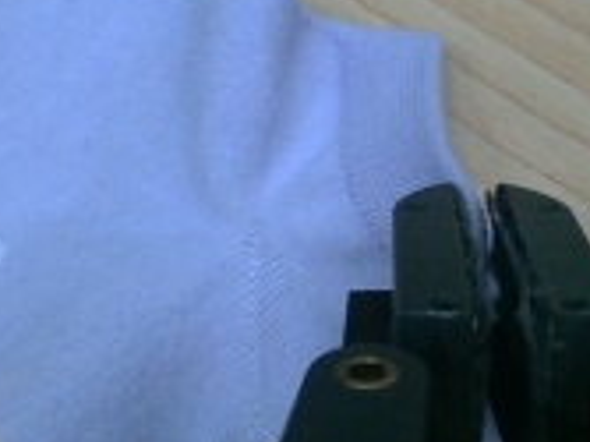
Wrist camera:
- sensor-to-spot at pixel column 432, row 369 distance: 7.4 cm
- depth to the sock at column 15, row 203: 13.3 cm
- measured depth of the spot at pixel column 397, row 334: 7.5 cm
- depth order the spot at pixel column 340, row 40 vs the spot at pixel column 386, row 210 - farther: The spot at pixel column 340, row 40
